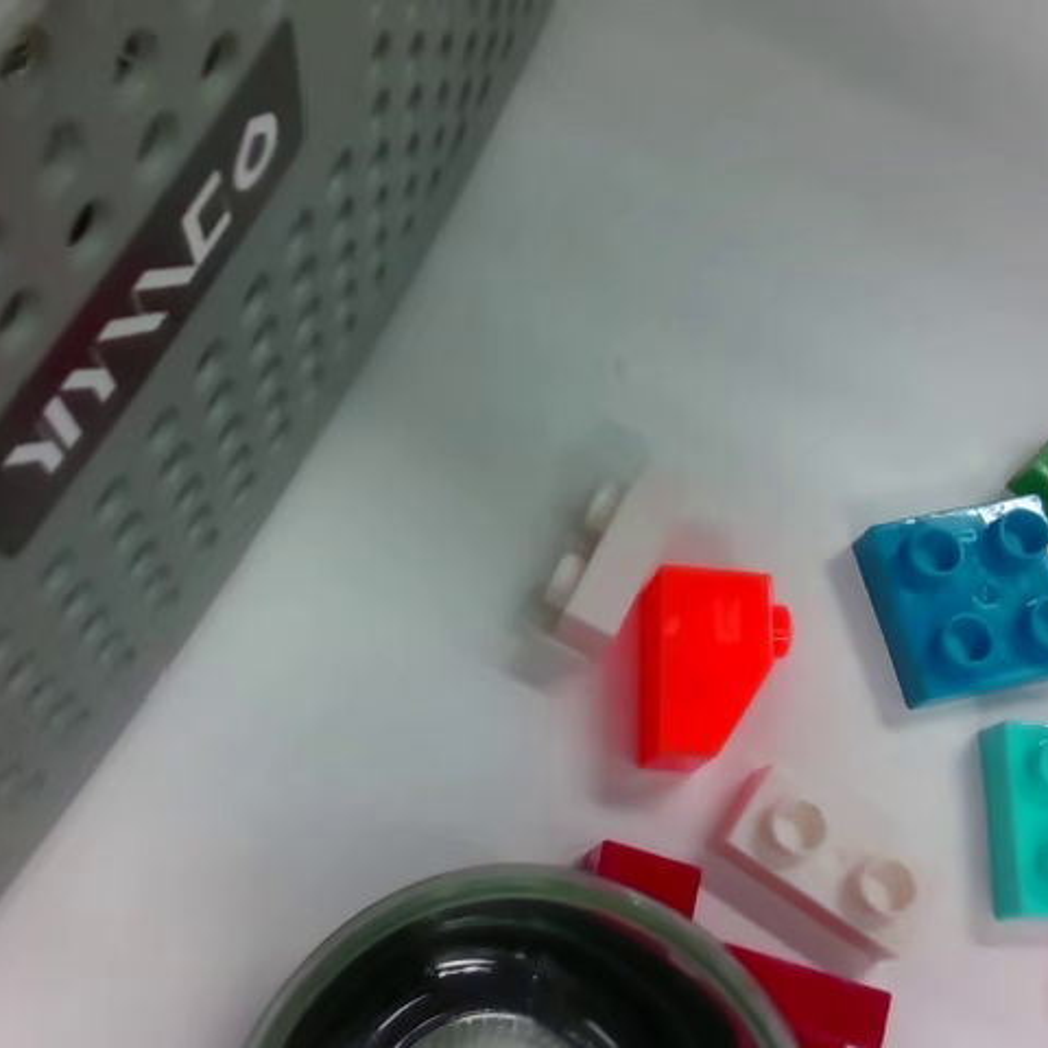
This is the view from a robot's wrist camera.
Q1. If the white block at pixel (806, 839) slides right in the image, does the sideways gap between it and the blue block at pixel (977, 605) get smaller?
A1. yes

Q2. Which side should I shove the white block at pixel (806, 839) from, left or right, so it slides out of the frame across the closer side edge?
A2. left

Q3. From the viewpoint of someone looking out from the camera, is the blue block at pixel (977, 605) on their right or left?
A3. right

